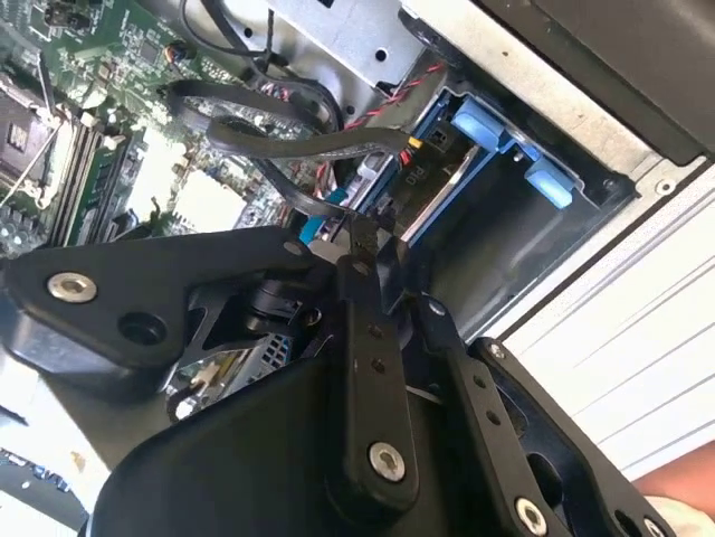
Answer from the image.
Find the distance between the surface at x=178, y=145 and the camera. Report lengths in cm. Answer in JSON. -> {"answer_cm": 31.5}
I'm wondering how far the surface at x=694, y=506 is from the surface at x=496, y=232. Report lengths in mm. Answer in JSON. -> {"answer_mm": 526}
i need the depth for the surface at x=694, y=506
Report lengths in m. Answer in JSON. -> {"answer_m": 0.514}
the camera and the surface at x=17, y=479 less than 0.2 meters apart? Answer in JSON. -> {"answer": false}
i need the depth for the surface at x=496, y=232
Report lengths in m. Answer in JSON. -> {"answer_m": 0.227}
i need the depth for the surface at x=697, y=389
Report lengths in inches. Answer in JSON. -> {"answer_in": 13.9}
